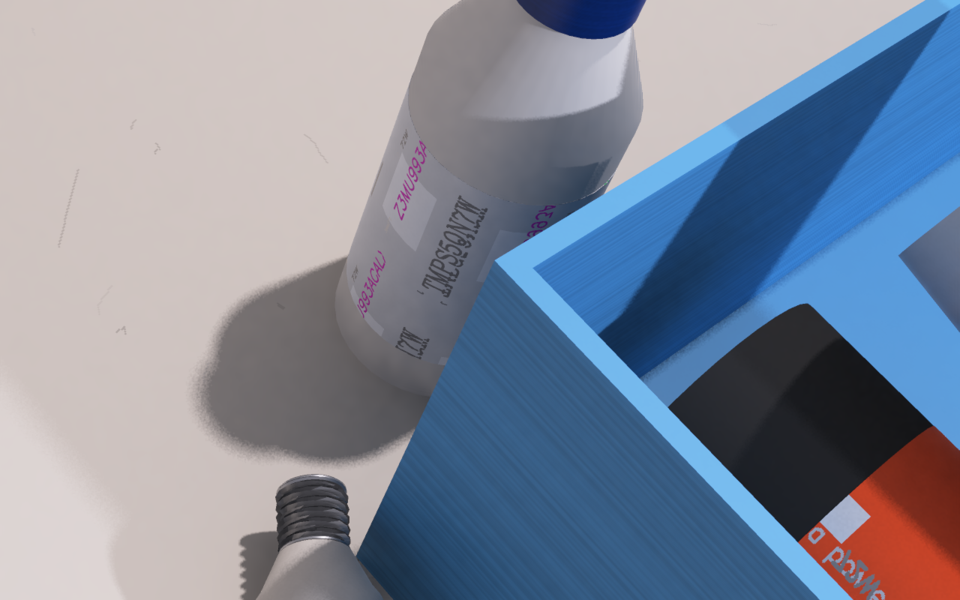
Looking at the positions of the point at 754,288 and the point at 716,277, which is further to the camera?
the point at 754,288

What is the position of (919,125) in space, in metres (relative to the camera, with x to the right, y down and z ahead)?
(0.121, -0.048, 0.480)

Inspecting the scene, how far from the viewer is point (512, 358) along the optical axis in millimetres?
334

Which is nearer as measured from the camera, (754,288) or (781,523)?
(781,523)

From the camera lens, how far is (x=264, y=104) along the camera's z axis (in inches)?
19.36

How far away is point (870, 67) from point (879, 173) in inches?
4.03

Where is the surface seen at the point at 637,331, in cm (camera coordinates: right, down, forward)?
(3.8, 0.8, 42.5)

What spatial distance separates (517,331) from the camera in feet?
1.078

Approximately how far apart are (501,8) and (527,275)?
7.2cm

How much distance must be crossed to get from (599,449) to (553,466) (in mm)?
16

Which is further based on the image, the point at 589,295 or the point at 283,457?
the point at 283,457

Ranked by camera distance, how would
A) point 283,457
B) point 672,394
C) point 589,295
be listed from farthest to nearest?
point 672,394
point 283,457
point 589,295

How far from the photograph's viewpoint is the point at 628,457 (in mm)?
321

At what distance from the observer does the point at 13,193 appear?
451mm

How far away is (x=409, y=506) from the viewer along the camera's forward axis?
38.8cm

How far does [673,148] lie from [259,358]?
15.4 cm

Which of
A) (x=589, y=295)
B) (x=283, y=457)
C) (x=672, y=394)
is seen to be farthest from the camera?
(x=672, y=394)

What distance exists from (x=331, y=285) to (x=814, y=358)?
137 mm

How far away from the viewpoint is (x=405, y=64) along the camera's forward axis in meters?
0.516

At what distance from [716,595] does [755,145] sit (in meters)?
0.103

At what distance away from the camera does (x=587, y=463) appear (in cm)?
33.1

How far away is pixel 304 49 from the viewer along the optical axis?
0.508 m

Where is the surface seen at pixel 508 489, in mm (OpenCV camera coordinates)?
(6, 39, 355)
